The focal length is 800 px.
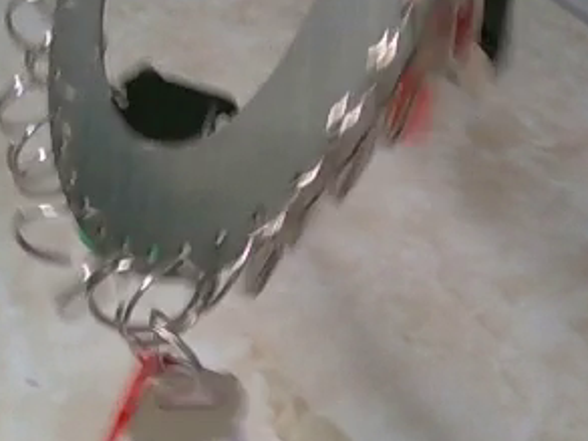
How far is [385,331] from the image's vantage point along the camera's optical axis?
0.403 metres

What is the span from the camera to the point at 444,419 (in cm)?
36.5

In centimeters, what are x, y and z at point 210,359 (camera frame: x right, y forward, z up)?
(-3.9, 38.3, -6.6)

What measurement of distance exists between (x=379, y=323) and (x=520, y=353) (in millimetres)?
74

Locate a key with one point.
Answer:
(180,403)

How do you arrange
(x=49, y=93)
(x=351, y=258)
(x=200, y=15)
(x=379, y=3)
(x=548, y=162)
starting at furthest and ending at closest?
1. (x=200, y=15)
2. (x=548, y=162)
3. (x=351, y=258)
4. (x=49, y=93)
5. (x=379, y=3)

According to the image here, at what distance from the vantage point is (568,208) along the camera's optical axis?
491 mm

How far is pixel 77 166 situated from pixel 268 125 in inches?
2.86

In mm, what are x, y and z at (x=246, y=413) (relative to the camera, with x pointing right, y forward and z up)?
(-21, 360, -87)

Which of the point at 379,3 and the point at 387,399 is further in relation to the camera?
the point at 387,399

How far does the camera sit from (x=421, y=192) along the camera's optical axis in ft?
1.610

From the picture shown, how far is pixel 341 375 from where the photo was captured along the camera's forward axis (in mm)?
380

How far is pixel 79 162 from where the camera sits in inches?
7.52

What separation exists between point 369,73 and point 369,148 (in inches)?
0.44

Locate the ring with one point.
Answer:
(105, 119)

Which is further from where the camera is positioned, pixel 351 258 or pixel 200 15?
pixel 200 15

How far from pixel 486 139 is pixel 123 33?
28.1 cm

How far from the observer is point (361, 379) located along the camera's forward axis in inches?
14.91

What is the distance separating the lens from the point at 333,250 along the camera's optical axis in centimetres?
44.5
